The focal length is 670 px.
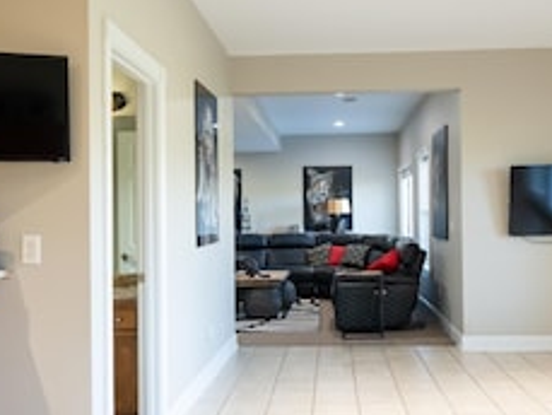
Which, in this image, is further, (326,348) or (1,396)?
(326,348)

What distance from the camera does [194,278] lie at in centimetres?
459

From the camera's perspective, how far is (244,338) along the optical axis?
21.8 ft

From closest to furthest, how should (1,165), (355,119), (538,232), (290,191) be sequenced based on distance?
(1,165), (538,232), (355,119), (290,191)

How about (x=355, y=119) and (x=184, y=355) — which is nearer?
(x=184, y=355)

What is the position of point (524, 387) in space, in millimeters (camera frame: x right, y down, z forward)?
(1782, 1283, 4696)

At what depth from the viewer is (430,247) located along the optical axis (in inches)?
332

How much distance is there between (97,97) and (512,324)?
4.43 metres

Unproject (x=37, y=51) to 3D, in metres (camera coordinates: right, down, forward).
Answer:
(-0.96, -0.63, 2.79)

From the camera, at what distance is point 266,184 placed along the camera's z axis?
12134mm

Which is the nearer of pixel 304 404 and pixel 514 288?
pixel 304 404

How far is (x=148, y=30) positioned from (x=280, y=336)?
13.0 ft

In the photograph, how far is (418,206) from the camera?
9.63 meters

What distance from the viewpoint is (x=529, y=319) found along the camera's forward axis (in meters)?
5.88

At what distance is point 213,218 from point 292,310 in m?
3.66

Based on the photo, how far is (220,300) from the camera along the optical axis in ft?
18.3

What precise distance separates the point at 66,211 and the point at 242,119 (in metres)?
6.28

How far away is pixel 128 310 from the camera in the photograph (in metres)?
3.85

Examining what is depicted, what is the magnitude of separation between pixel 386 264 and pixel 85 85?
5.06 metres

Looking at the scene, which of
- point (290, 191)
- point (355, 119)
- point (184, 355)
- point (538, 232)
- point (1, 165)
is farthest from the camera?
point (290, 191)

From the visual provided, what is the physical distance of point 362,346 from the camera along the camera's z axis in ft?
20.6

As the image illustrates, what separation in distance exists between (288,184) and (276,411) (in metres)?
8.01

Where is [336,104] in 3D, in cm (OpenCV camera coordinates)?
(82, -135, 886)
